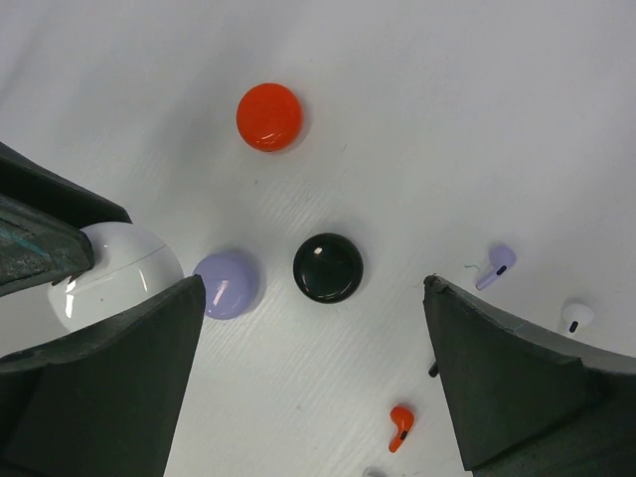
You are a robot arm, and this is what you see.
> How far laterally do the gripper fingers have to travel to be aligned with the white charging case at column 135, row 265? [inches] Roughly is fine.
2 left
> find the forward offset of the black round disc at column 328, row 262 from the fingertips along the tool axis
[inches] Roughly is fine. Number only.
3
